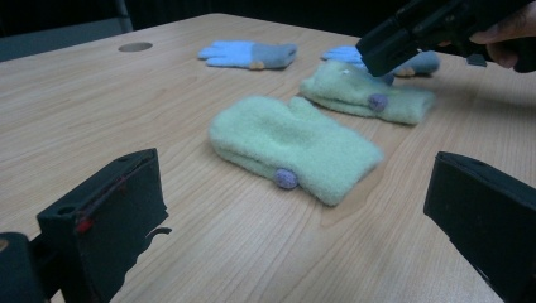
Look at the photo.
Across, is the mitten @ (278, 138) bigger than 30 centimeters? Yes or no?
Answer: No
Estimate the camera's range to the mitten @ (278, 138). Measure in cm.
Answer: The depth is 18.9 centimeters.
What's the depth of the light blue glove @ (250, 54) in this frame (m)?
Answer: About 0.354 meters from the camera.
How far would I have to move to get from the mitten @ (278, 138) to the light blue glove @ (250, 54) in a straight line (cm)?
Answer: Close to 20.4 centimeters.
